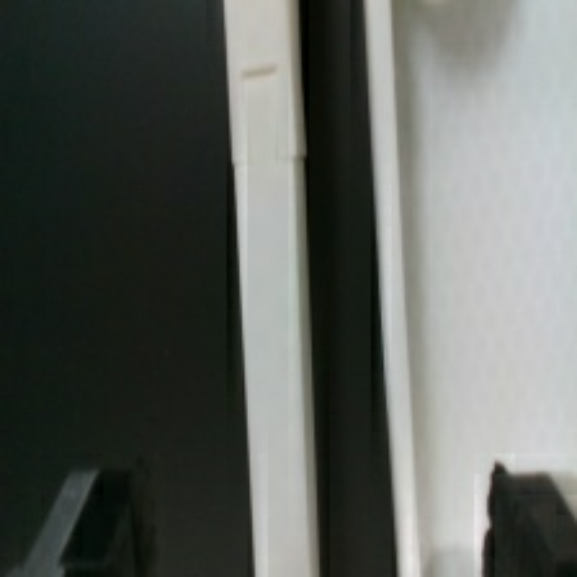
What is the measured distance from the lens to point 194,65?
0.16 meters

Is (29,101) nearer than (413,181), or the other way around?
(413,181)

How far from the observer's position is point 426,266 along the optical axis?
0.15 meters

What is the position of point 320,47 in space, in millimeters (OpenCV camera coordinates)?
(11, -50, 153)

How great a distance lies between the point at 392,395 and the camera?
0.517 feet

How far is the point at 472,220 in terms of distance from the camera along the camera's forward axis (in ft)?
0.49

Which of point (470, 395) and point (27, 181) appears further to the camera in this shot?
point (27, 181)

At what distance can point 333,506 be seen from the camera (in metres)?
0.17

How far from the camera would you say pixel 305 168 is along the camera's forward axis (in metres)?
0.16

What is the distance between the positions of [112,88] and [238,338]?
0.08 metres

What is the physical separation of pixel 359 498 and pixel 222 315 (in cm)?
7.1

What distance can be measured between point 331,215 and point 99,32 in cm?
10.3

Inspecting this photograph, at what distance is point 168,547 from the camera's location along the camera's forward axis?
184 millimetres

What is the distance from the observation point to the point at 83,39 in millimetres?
167

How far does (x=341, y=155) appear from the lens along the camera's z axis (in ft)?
0.51

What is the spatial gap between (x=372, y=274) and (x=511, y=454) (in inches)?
2.54

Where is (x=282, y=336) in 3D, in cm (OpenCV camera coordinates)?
(-0.4, 1.0, 13.9)

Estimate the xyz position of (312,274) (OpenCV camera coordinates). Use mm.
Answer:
(8, -2, 162)

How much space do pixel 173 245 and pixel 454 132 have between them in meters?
0.11

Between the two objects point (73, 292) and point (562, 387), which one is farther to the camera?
point (73, 292)

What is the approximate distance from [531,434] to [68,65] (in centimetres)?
20.1
